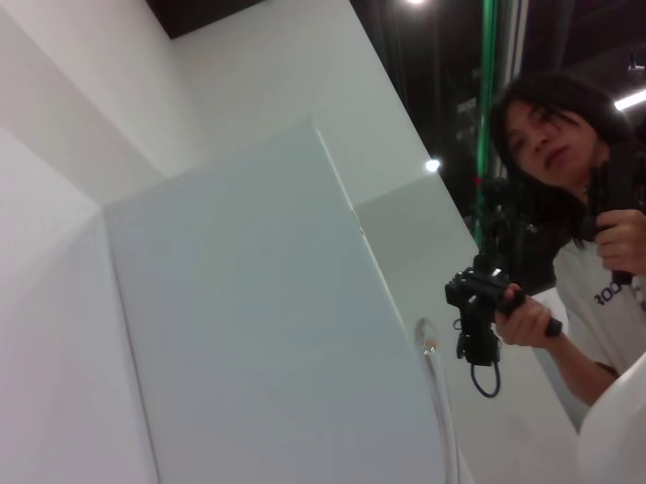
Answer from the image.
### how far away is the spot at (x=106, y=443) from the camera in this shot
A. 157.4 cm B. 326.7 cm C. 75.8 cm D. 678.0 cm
C

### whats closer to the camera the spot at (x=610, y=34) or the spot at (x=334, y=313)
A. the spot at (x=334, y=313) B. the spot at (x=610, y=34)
A

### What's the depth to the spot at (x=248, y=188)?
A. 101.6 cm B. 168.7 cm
A

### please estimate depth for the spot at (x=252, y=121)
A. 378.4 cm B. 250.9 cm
B

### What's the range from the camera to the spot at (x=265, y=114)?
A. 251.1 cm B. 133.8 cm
A

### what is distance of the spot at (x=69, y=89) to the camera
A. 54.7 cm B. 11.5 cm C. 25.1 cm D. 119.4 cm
D

